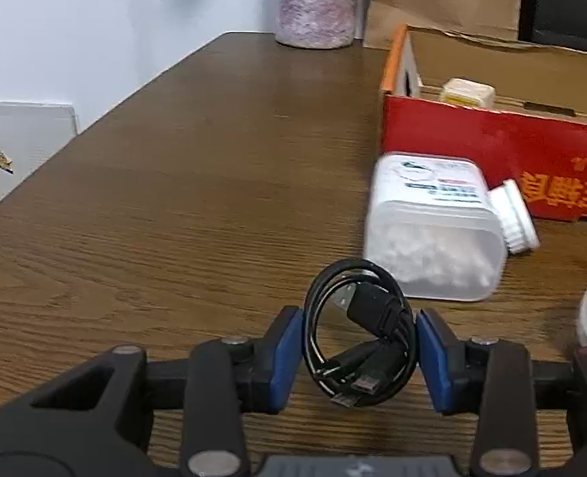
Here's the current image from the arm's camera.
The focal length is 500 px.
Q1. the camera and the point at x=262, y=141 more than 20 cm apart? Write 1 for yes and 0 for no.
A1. 1

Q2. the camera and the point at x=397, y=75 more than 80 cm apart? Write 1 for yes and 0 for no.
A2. 0

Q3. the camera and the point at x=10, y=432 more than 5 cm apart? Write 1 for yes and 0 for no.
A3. 1

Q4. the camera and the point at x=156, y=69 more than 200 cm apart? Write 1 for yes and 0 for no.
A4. 0

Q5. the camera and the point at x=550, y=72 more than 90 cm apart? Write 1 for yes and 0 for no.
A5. 0

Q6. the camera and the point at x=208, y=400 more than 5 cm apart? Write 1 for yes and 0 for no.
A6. 1

